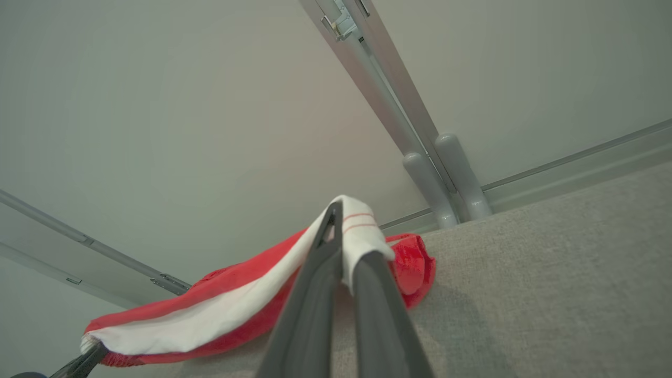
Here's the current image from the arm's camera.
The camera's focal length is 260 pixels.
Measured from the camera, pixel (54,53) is 38 cm away.
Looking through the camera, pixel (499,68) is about 30 cm away.
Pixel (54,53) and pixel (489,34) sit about 62 cm from each other.
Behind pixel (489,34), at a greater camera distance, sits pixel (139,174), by 25 cm.
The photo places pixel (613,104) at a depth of 31 cm.
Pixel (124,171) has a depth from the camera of 54 cm.
